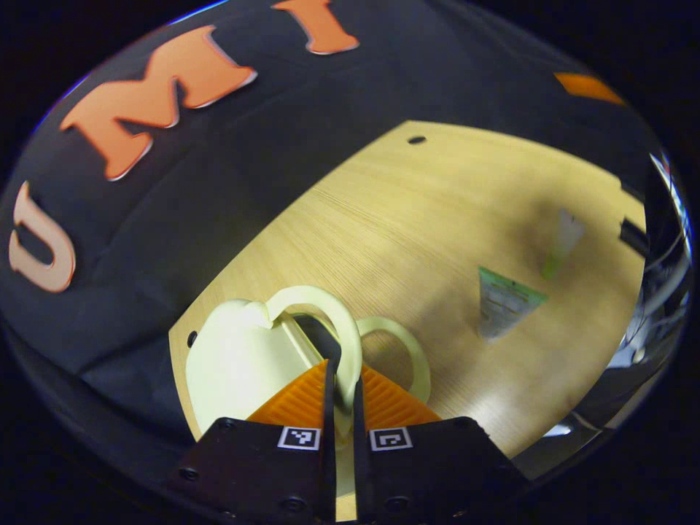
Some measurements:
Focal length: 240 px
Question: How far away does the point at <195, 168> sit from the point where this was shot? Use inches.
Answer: The camera is 16.0 inches from the point at <195, 168>.

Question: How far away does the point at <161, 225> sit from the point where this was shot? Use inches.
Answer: The camera is 16.9 inches from the point at <161, 225>.

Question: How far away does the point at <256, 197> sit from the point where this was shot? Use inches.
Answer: The camera is 22.1 inches from the point at <256, 197>.

